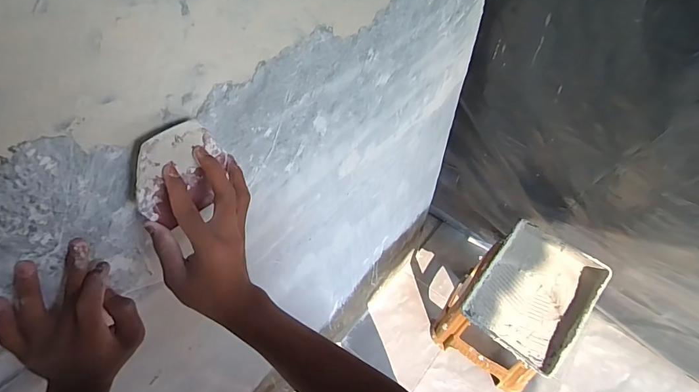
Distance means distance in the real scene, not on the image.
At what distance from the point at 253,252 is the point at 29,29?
0.411m

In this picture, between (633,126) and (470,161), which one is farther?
(470,161)

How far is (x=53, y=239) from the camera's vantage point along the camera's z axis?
0.342m

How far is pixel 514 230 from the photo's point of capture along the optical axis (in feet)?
3.807

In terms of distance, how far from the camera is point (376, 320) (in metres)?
1.473

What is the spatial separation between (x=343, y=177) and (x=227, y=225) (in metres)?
0.350

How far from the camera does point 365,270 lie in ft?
3.845

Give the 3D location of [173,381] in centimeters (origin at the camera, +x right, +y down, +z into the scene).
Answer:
(-28.4, 30.0, 63.1)

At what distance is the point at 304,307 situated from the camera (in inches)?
35.91

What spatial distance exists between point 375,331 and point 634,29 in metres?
1.208

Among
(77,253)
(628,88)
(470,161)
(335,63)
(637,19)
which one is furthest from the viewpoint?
(470,161)

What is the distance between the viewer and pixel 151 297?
48.2 cm

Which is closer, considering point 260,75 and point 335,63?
point 260,75

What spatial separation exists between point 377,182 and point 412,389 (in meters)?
0.905

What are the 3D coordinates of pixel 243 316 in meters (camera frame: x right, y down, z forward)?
(-0.105, 0.121, 0.389)

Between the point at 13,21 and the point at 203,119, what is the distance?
0.551 ft

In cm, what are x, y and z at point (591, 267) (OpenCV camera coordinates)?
(66.5, 19.7, 104.6)

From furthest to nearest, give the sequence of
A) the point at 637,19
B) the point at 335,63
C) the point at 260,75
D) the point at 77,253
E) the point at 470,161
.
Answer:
the point at 470,161, the point at 637,19, the point at 335,63, the point at 260,75, the point at 77,253

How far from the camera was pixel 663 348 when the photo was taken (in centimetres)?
129.3

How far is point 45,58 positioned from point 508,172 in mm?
1175

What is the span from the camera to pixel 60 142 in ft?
0.995

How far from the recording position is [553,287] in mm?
1089

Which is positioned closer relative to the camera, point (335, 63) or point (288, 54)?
point (288, 54)
